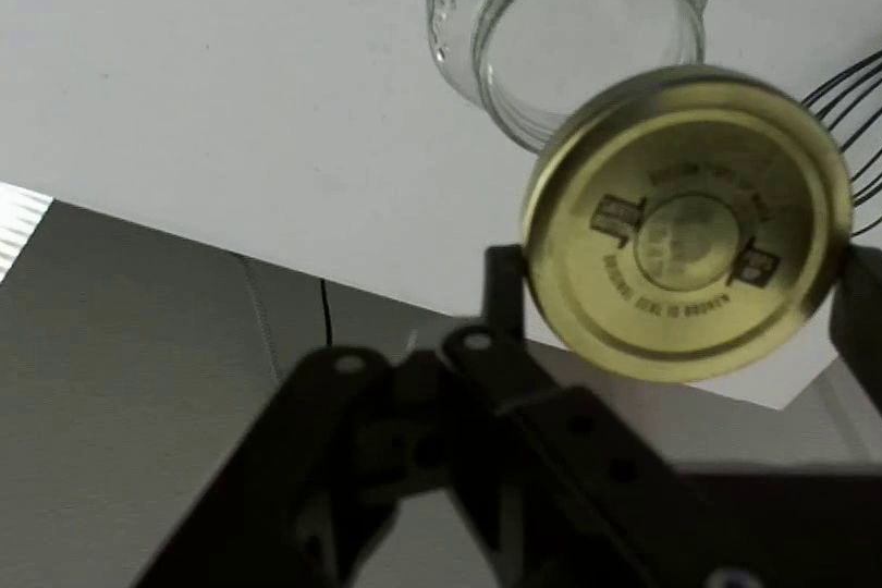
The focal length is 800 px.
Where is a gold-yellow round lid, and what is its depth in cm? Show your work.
Pixel: (687, 205)
Endpoints: (634, 376), (735, 74)
Size in pixels = √((735 − 634)² + (376 − 74)²) = 318 px
Actual size ≈ 6.8 cm
Depth = focal length × actual size ÷ size in pixels = 800 × 6.8 ÷ 318 = 17.1 cm
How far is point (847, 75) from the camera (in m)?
0.404
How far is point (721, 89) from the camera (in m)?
0.153
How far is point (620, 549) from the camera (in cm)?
7.6
